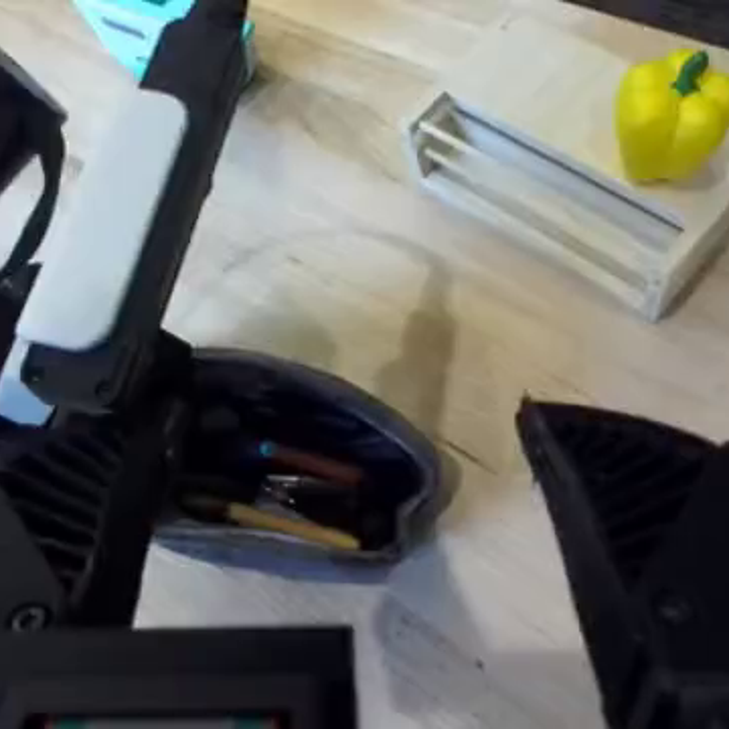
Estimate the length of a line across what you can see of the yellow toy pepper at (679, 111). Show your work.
Real size ≈ 5.9 cm
Edges: (667, 57), (693, 173)
Size in the image = √((693 - 667)² + (173 - 57)²) = 119 px
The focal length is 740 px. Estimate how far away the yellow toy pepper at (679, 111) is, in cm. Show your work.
Distance = focal length × real size / size in the image = 740 × 5.9 / 119 = 36.7 cm
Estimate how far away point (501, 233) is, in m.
0.476
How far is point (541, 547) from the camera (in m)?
0.403
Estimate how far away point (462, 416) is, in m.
0.440
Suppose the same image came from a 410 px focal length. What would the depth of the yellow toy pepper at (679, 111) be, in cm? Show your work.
Distance = focal length × real size / size in the image = 410 × 5.9 / 119 = 20.3 cm
